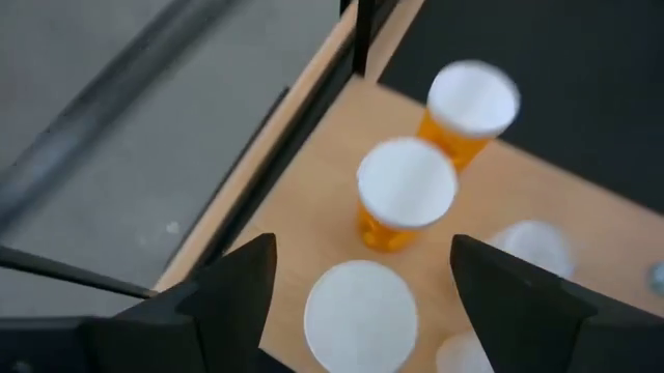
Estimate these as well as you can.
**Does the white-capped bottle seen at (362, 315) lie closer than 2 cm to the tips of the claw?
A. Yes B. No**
B

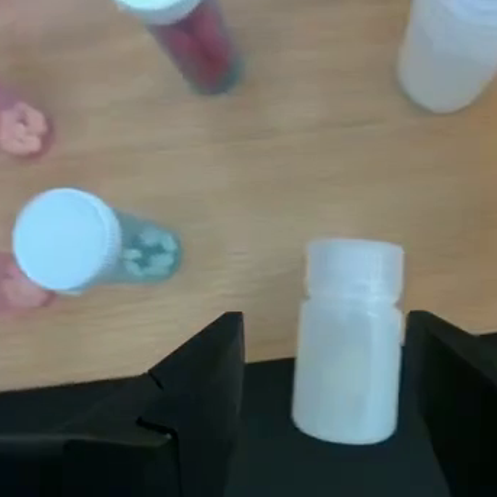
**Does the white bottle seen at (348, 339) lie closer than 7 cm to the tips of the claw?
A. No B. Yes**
B

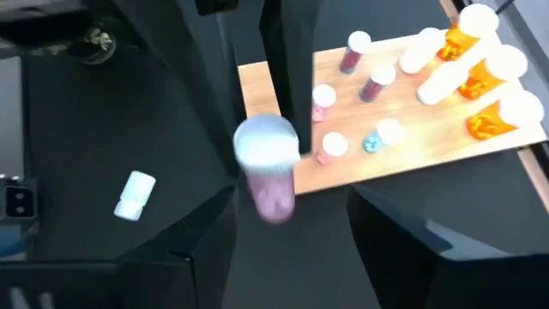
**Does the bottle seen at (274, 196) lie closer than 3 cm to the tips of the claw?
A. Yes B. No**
A

